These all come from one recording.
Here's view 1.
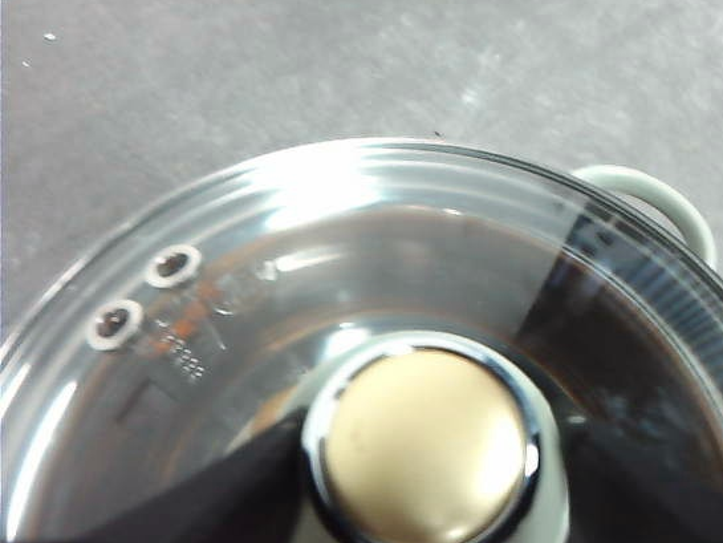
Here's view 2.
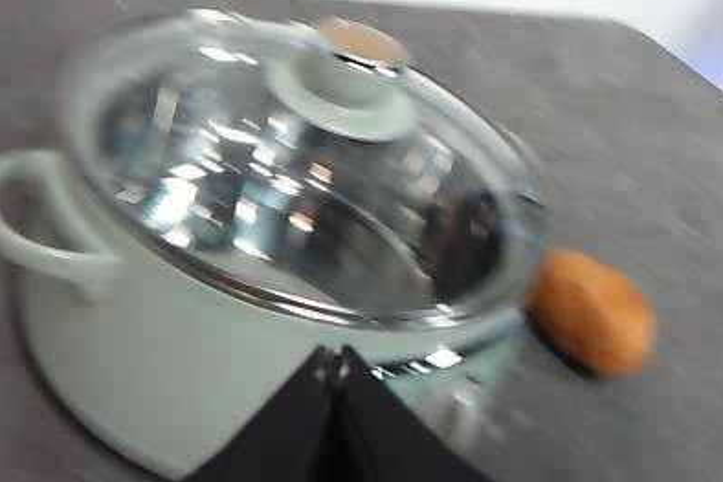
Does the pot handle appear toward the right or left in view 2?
Left
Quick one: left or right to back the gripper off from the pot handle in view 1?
Left
